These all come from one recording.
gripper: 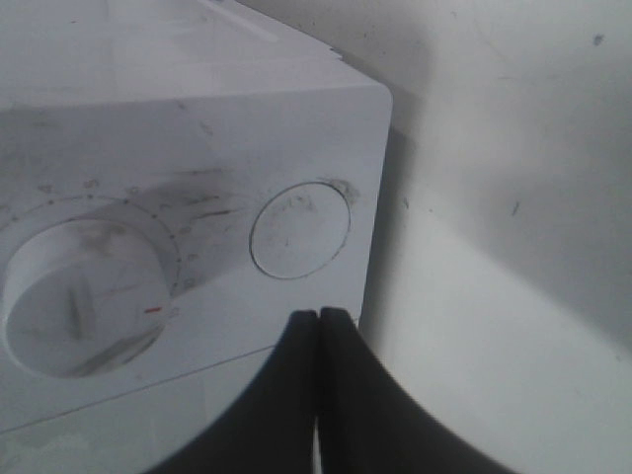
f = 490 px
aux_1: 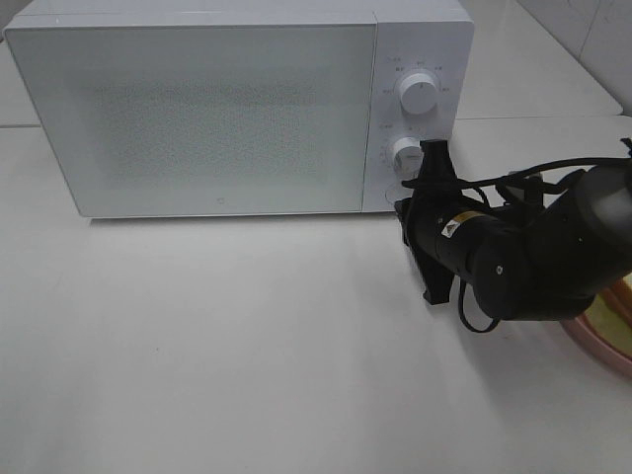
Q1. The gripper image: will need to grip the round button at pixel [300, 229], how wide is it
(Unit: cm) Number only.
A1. 3.5

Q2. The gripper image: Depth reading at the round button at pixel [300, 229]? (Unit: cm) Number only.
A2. 15.5

